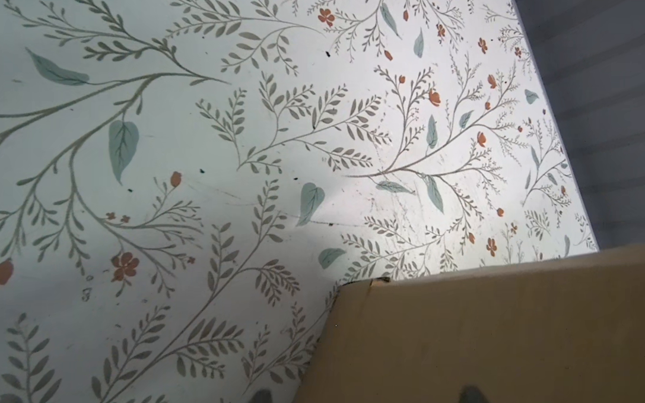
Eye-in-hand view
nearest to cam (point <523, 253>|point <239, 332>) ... Point <239, 332>
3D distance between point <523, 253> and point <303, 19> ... 0.315 m
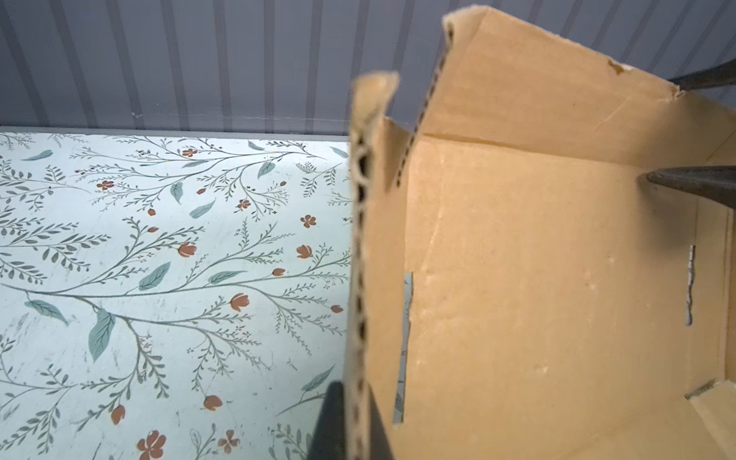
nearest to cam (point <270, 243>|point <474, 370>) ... Point <474, 370>
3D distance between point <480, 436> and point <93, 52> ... 0.515 m
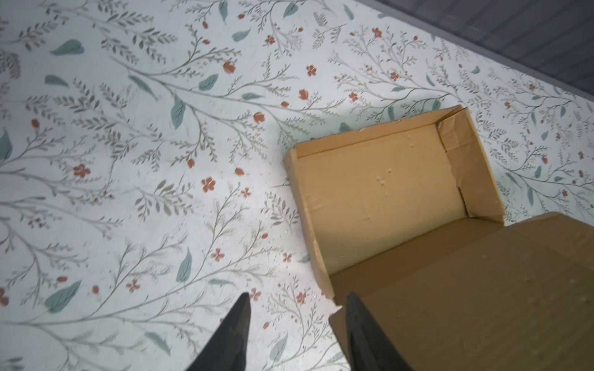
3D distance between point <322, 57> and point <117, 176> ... 0.307 m
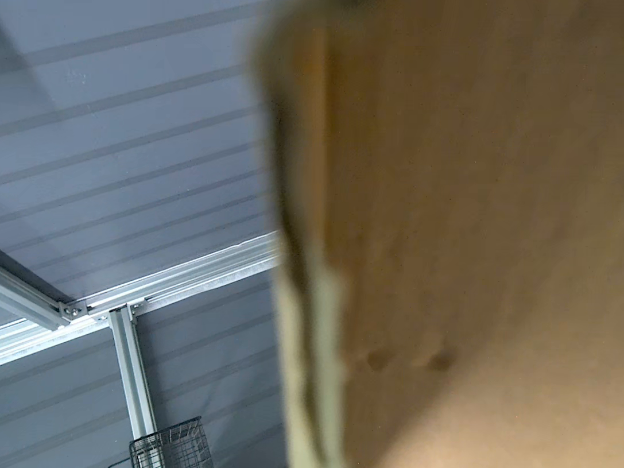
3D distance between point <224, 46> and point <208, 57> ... 0.018 m
